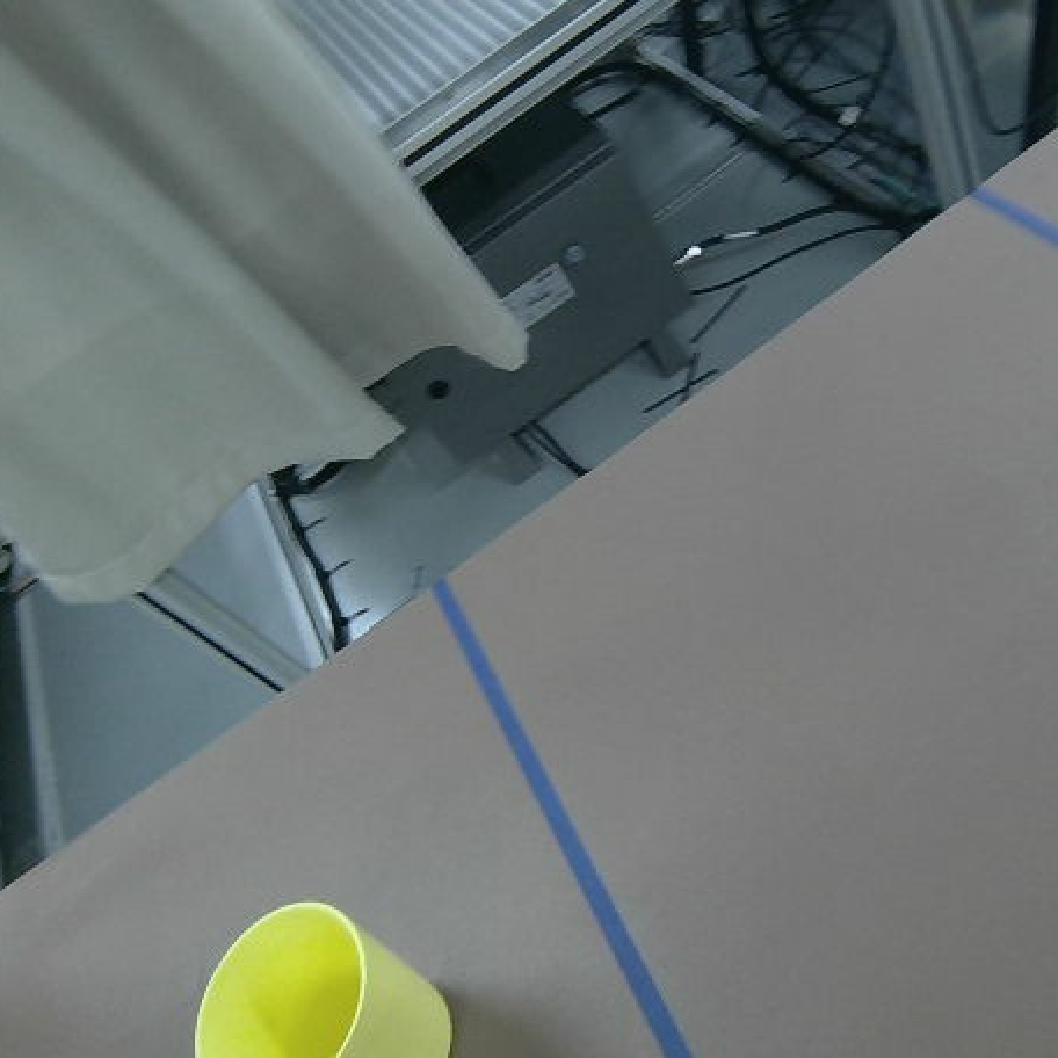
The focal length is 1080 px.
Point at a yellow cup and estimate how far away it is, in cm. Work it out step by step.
Pixel: (305, 987)
Edges: (212, 980), (425, 980)
Size in pixels = 425 - 212 = 213 px
Real size: about 8.4 cm
Distance = focal length * real size / size in pixels = 1080 * 8.4 / 213 = 42.6 cm
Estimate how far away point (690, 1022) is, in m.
0.44
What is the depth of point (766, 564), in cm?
55.3
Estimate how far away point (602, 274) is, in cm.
153.0
